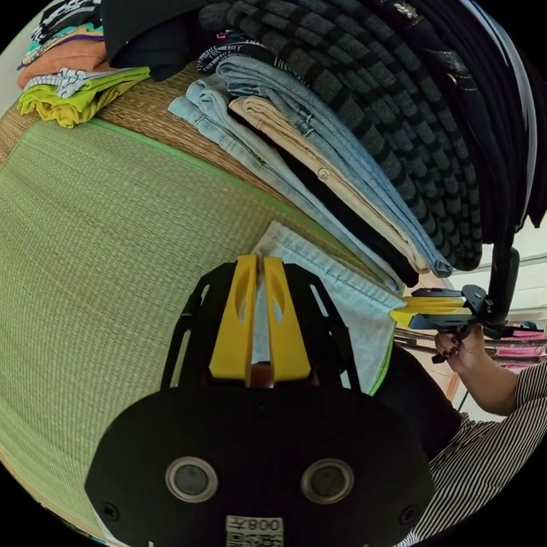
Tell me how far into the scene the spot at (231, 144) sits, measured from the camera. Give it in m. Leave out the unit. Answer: 0.186
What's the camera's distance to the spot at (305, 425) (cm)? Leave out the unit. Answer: 4.4
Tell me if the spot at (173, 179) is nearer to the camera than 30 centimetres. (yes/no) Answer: Yes
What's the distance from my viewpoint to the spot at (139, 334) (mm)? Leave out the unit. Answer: 155
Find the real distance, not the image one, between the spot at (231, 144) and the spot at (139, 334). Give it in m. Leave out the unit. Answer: 0.231
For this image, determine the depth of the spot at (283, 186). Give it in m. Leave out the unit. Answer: 0.212
